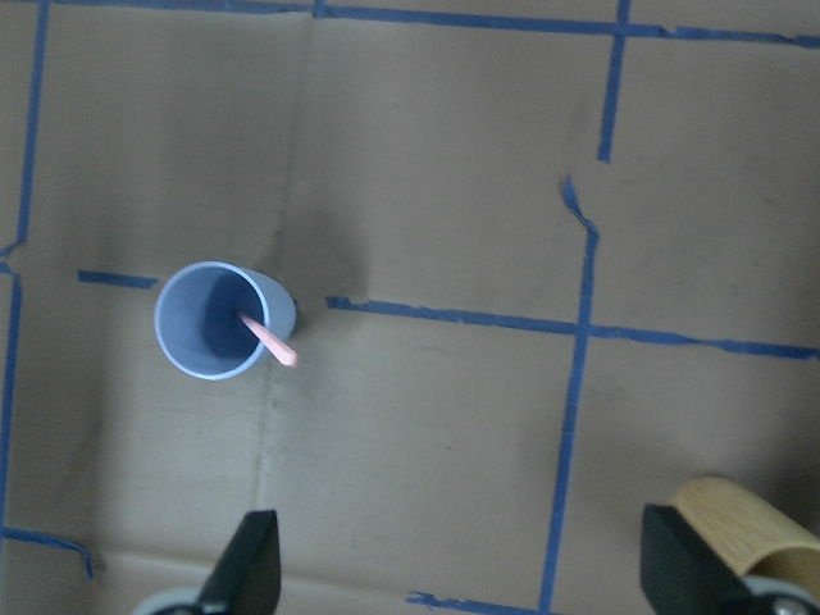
Is the cup at (212, 320) located at the right of the gripper, in this picture?
nope
What is the remaining forward travel for the fingers to reach the cup at (212, 320)? (in meters)
about 0.303 m
